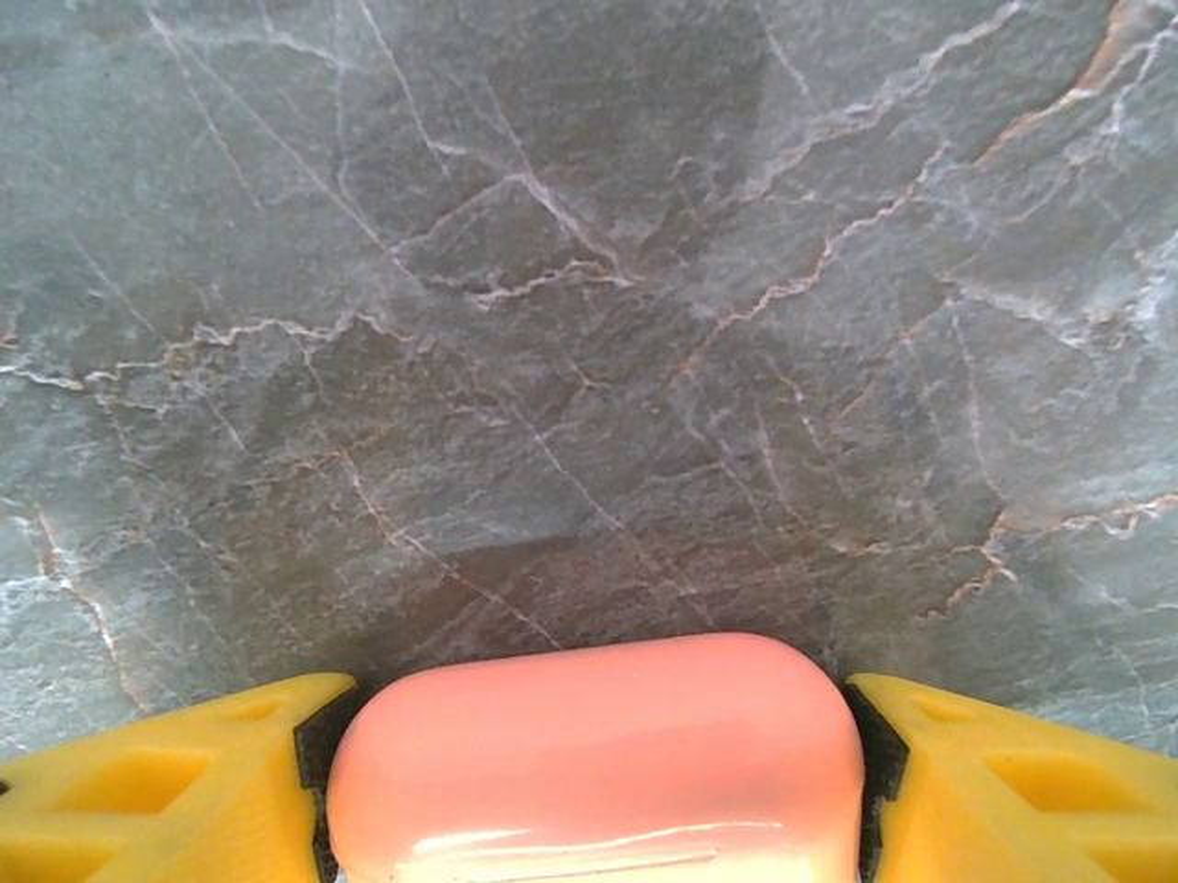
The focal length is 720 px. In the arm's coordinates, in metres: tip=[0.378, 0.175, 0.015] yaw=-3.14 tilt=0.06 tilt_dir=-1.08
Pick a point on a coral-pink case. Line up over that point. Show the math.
Coral-pink case: pixel (593, 755)
Spot straight below the gripper: (599, 706)
Gap right in the picture ≈ 0.000 m
Gap up in the picture ≈ 0.011 m (as if seen from straight overhead; perspective puts the point's pixel below the landing spot)
Picture right, in the arm's axes = (cos(yaw), sin(yaw)) = (cos(-3.14), sin(-3.14)) = (-1.000, -0.002)
Picture up, in the arm's axes = (-sin(yaw), cos(yaw)) = (0.002, -1.000)
Move = gap right × picture right + gap up × picture up = 0.000 × (-1.000, -0.002) + 0.011 × (0.002, -1.000) = (0.000, -0.011) m
Goal = tip + move = (0.378, 0.175) + (0.000, -0.011) = (0.378, 0.164) m
Distance to move = √(0.000² + (-0.011)²) = 0.011 m
Lined up already (within 0.02 m)? 0.011 < 0.02, so yes
